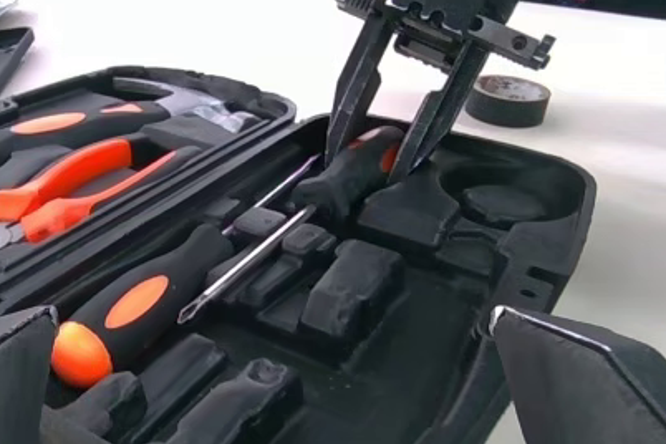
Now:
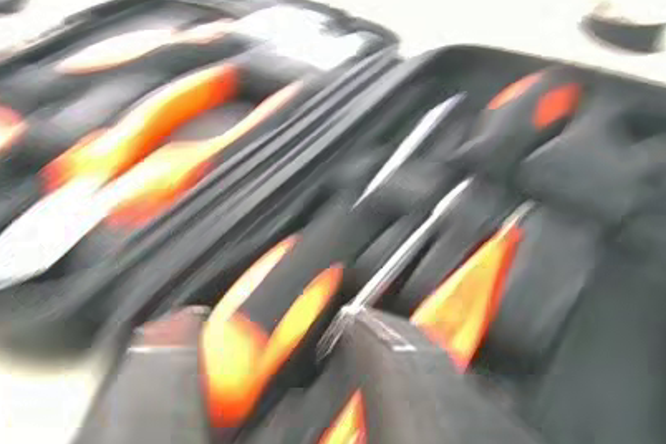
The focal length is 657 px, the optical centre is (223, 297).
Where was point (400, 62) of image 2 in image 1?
[286, 127]
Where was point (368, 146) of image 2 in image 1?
[237, 192]
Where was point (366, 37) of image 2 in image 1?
[264, 110]
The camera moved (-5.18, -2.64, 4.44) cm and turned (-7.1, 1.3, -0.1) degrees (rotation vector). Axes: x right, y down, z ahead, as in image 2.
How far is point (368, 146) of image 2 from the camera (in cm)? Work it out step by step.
Match in image 1: (237, 192)
Lens distortion: small
Corrected for the turn = (237, 192) rotated by (7.1, -1.3, 0.1) degrees = (223, 106)
Shift in x = 223 - 368 = -145 px
Pixels from centre = 223 - 223 = 0 px
Depth = (focal length * move right - pixels from centre * move ahead) / shift = (657 * (-5.18) - 0 * 4.44) / (-145) = (-3403.26 - 0) / (-145) = -3403.26 / (-145) = 23.5 cm
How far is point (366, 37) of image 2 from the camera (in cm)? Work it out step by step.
Match in image 1: (264, 110)
Lens distortion: small
Corrected for the turn = (264, 110) rotated by (7.1, -1.3, 0.1) degrees = (251, 19)
Shift in x = 251 - 366 = -115 px
Pixels from centre = 251 - 223 = 28 px
Depth = (focal length * move right - pixels from centre * move ahead) / shift = (657 * (-5.18) - 28 * 4.44) / (-115) = (-3403.26 - 124.32) / (-115) = -3527.58 / (-115) = 30.7 cm
